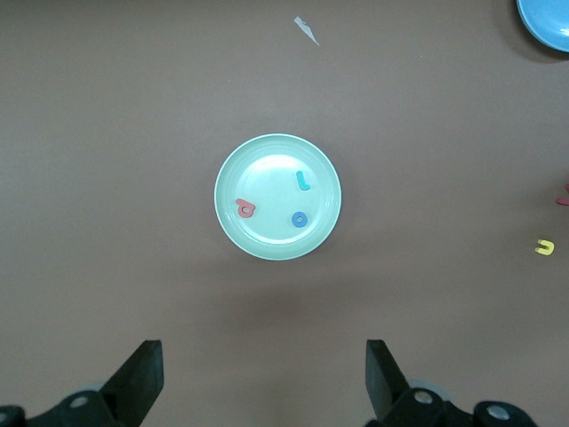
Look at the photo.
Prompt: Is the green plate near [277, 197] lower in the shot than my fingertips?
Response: no

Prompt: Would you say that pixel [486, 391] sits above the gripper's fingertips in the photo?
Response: no

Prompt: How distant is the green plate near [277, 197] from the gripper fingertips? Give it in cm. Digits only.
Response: 40.2

